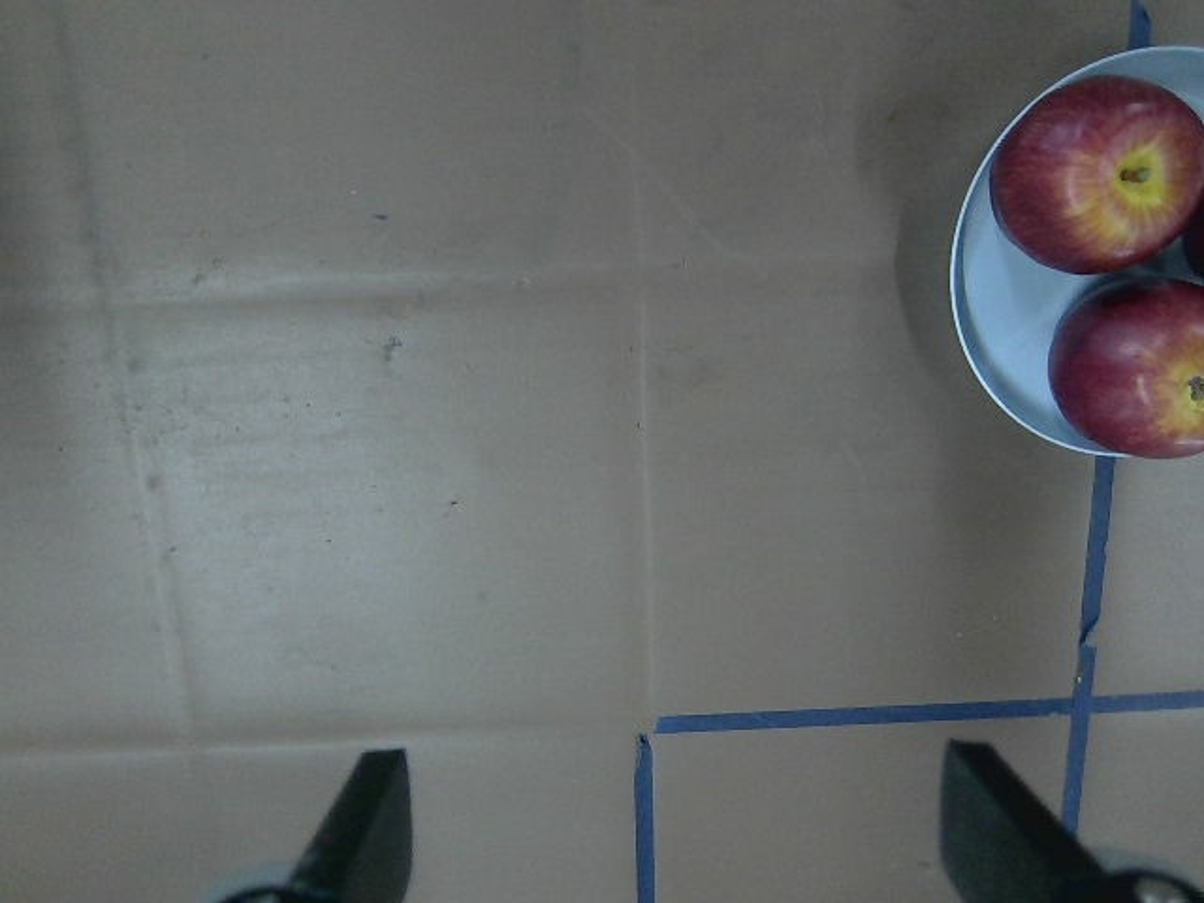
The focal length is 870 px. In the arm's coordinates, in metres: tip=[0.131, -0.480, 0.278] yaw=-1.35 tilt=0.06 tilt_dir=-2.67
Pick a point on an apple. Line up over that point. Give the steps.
Apple: pixel (1097, 174)
Where the gripper would land: (625, 482)
Error right in the image ≈ 0.182 m
Error up in the image ≈ 0.130 m
Image right, in the arm's axes = (cos(yaw), sin(yaw)) = (cos(-1.35), sin(-1.35)) = (0.219, -0.976)
Image up, in the arm's axes = (-sin(yaw), cos(yaw)) = (0.976, 0.219)
Move = error right × image right + error up × image up = 0.182 × (0.219, -0.976) + 0.130 × (0.976, 0.219) = (0.167, -0.149) m
New position = tip + move = (0.131, -0.480) + (0.167, -0.149) = (0.298, -0.629) m
Distance to move = √(0.167² + (-0.149)²) = 0.224 m
Already lined up (within 0.02 m)? 0.224 ≥ 0.02, so no
